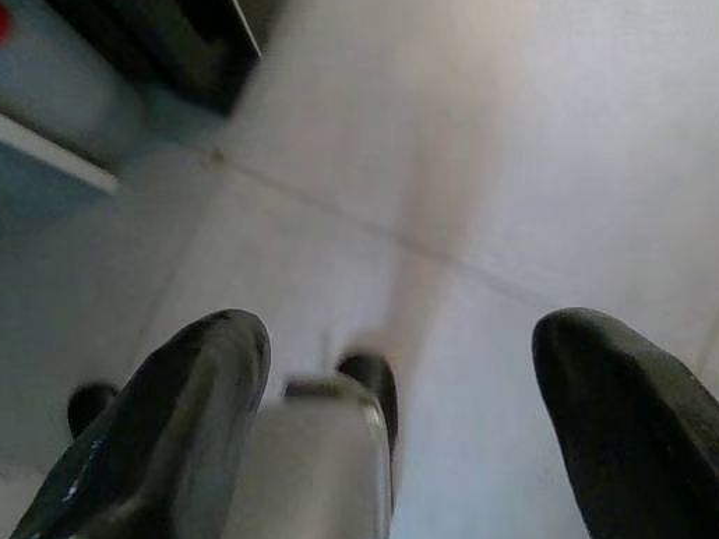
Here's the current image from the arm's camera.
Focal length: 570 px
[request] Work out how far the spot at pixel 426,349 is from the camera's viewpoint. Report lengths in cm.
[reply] around 61.5 cm
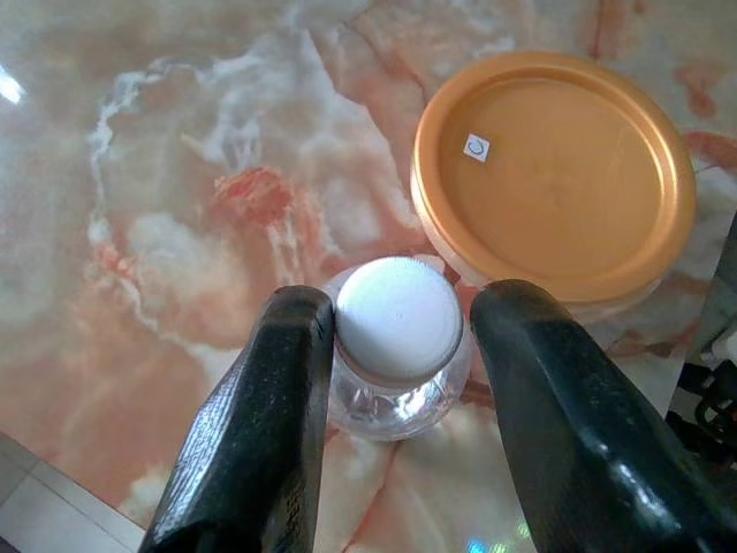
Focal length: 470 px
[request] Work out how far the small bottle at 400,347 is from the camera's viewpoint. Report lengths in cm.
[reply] around 9.6 cm
